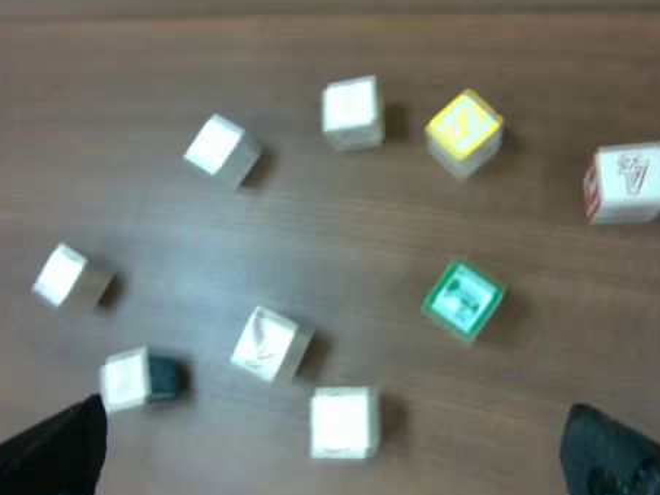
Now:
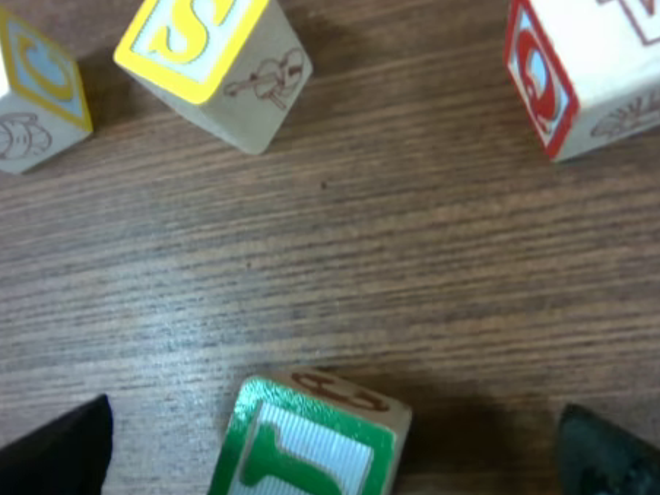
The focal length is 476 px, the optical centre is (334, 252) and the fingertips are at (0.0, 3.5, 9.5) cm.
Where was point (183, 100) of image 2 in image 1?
[451, 155]
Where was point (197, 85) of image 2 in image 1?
[459, 152]
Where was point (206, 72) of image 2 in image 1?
[464, 147]
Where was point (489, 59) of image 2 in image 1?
[577, 172]
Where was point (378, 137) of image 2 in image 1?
[519, 190]
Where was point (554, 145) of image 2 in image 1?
[589, 217]
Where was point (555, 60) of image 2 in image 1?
[599, 186]
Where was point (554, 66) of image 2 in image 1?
[598, 188]
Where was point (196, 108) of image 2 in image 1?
[454, 160]
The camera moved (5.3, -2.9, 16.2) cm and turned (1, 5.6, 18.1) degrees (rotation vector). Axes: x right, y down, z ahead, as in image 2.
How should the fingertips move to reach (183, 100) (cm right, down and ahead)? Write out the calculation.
In image 1: (451, 155)
Lens distortion: small
Without the rotation = (451, 155) rotated by (-1, -5.6, -18.1) degrees = (369, 141)
Disparity in x = 369 - 183 = 186 px
Pixels from centre = 369 - 334 = 35 px
Depth = (focal length × move right - pixels from centre × move ahead) / disparity = (476 × 5.3 - 35 × 16.2) / 186 = (2522.8 - 567) / 186 = 1955.8 / 186 = 10.5 cm
Right of the camera = (x - centre x) × depth / focal length = (183 - 334) × 10.5 / 476 = -3.3 cm
Down from the camera = (y - centre y) × depth / focal length = (100 - 252) × 10.5 / 476 = -3.4 cm
Offset = (right, down, depth) - fingertips = (-3.3, -3.4, 10.5) - (0.0, 3.5, 9.5) = (-3.3, -6.9, 1.0) cm
Between the fingers? no
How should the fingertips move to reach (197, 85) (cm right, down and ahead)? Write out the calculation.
In image 1: (459, 152)
Lens distortion: small
Without the rotation = (459, 152) rotated by (-1, -5.6, -18.1) degrees = (376, 136)
Disparity in x = 376 - 197 = 179 px
Pixels from centre = 376 - 334 = 42 px
Depth = (focal length × move right - pixels from centre × move ahead) / disparity = (476 × 5.3 - 42 × 16.2) / 179 = (2522.8 - 680.4) / 179 = 1842.4 / 179 = 10.3 cm
Right of the camera = (x - centre x) × depth / focal length = (197 - 334) × 10.3 / 476 = -3.0 cm
Down from the camera = (y - centre y) × depth / focal length = (85 - 252) × 10.3 / 476 = -3.6 cm
Offset = (right, down, depth) - fingertips = (-3.0, -3.6, 10.3) - (0.0, 3.5, 9.5) = (-3.0, -7.1, 0.8) cm
Between the fingers? no
